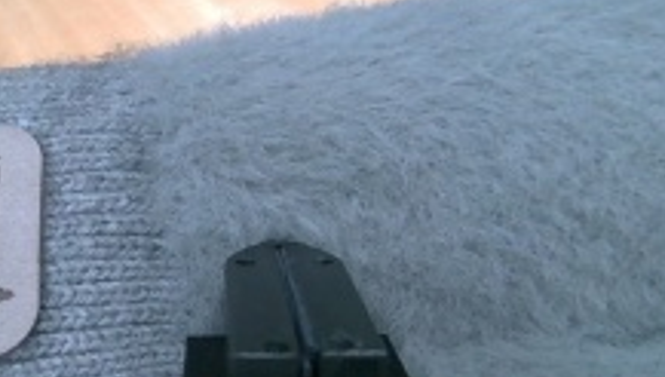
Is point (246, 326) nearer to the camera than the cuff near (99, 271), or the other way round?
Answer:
point (246, 326)
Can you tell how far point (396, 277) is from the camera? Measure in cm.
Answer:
11.3 cm
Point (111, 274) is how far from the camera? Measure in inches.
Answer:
4.3 in
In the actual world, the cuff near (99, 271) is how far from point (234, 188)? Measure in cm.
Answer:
2.9 cm
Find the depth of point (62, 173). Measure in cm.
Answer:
12.4 cm
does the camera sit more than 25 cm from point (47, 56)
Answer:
no
